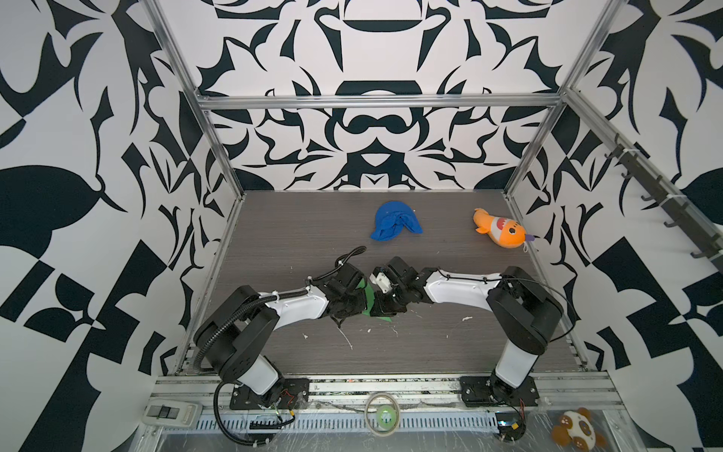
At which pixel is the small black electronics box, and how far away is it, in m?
(508, 422), 0.734 m
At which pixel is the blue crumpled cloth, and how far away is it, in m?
(389, 220), 1.068 m
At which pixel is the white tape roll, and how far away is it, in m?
(367, 404), 0.718 m
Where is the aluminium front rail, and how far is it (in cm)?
(427, 391), 76.7 cm
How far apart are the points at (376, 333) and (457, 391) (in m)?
0.26
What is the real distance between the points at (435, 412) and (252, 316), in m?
0.55
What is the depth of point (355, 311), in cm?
81.1
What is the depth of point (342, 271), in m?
0.73
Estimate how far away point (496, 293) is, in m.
0.50
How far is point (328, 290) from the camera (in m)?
0.67
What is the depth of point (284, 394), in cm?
74.7
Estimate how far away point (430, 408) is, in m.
0.74
